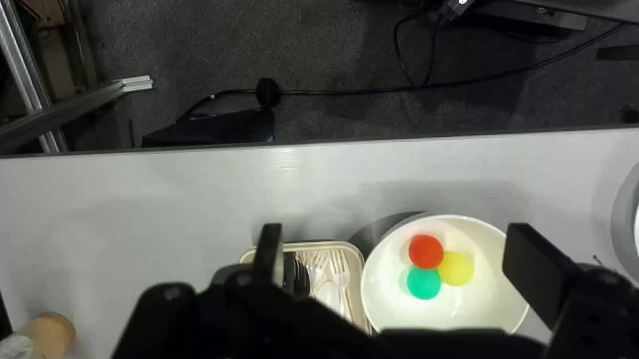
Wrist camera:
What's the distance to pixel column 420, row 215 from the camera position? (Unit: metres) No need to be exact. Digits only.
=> 0.46
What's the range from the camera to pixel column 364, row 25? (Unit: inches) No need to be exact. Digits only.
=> 47
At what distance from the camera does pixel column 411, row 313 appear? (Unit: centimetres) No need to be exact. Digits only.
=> 50
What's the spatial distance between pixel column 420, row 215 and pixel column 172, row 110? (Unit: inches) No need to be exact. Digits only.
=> 42
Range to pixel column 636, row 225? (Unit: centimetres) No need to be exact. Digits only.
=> 46
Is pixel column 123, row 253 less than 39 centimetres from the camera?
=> Nope.
